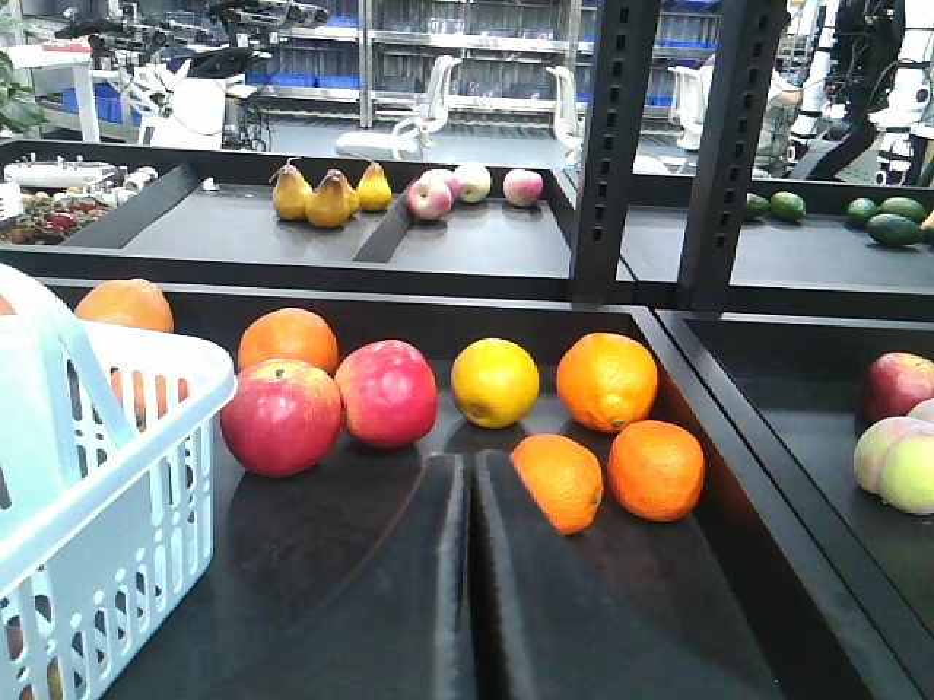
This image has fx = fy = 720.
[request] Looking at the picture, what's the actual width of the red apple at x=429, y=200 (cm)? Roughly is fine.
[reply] 8 cm
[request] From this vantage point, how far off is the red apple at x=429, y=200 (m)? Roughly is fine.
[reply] 1.26 m
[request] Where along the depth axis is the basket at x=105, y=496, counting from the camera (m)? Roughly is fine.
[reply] 0.33 m
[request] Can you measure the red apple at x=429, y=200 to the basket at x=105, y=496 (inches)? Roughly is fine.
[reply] 39 in
